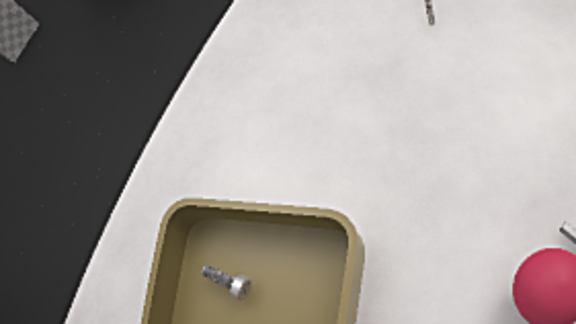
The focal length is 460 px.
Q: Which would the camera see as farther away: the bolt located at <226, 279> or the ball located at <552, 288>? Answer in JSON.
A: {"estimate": "bolt"}
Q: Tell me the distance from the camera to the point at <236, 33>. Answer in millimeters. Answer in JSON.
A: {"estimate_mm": 369}
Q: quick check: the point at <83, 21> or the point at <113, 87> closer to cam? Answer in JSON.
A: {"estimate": "point at <113, 87>"}
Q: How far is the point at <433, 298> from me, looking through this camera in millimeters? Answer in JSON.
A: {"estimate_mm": 246}
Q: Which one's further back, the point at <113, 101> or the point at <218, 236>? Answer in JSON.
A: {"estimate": "point at <113, 101>"}
